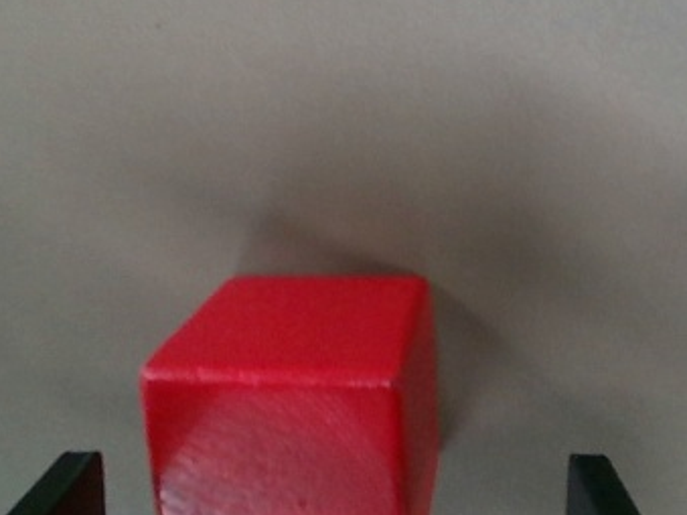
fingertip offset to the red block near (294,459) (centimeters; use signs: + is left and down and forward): (+1, -2, -3)
